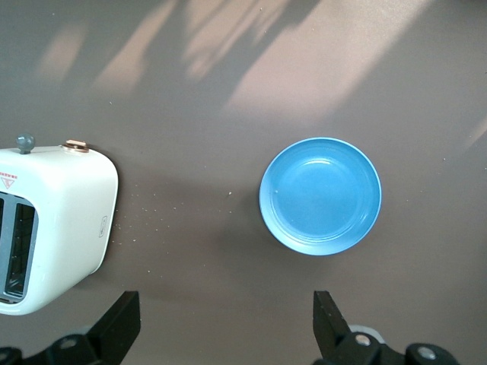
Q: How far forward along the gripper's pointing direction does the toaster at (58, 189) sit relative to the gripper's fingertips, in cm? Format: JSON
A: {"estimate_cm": 21}
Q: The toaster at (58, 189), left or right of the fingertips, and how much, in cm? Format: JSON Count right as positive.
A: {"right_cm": -23}
